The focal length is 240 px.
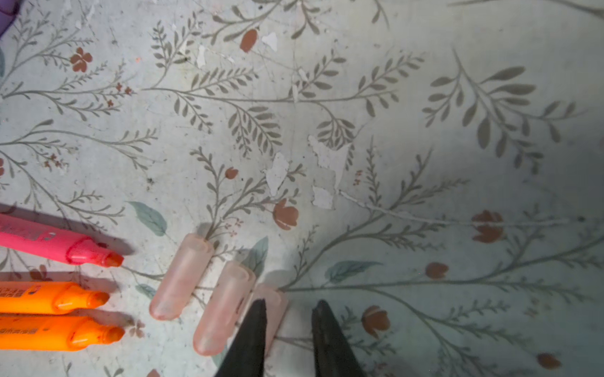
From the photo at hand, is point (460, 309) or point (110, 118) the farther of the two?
point (110, 118)

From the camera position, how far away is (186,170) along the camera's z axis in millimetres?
118

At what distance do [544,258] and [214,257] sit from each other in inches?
5.35

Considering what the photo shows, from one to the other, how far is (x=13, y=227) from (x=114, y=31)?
0.380 ft

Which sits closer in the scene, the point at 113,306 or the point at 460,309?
the point at 460,309

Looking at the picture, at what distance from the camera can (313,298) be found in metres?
0.109

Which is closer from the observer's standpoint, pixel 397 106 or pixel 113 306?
pixel 397 106

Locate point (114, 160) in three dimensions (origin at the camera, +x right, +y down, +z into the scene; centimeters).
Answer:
(-10.3, -1.4, 12.6)

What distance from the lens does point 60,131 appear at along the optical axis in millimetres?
131

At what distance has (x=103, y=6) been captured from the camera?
0.408 ft

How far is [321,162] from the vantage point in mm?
107

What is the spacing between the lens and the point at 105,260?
0.116m

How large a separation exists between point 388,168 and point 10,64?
0.230 meters

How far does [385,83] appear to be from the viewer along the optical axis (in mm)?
102

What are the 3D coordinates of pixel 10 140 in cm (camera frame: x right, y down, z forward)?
(-18.1, -2.8, 13.8)

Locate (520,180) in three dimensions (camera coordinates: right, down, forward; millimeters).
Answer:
(83, -3, 95)

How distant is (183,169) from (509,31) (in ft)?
0.494

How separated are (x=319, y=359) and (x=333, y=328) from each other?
0.020m

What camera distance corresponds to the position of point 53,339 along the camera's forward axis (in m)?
0.119

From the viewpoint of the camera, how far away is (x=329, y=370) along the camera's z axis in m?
0.075

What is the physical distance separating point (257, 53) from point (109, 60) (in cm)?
8.7
